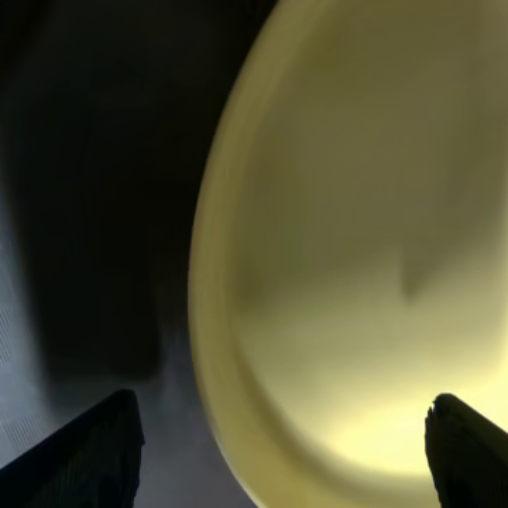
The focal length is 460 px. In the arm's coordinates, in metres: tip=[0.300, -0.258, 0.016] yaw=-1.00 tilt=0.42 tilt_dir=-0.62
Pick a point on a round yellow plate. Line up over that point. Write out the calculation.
Round yellow plate: at (466, 225)
Spot straight below the gripper: (259, 382)
Error right in the picture ≈ 0.056 m
Error up in the picture ≈ 0.034 m
Picture right, in the arm's axes = (cos(yaw), sin(yaw)) = (cos(-1.00), sin(-1.00)) = (0.540, -0.841)
Picture up, in the arm's axes = (-sin(yaw), cos(yaw)) = (0.841, 0.540)
Move = error right × picture right + error up × picture up = 0.056 × (0.540, -0.841) + 0.034 × (0.841, 0.540) = (0.059, -0.029) m
Goal = tip + move = (0.300, -0.258) + (0.059, -0.029) = (0.359, -0.287) m
Distance to move = √(0.059² + (-0.029)²) = 0.066 m
Already lined up (within 0.02 m)? 0.066 ≥ 0.02, so no
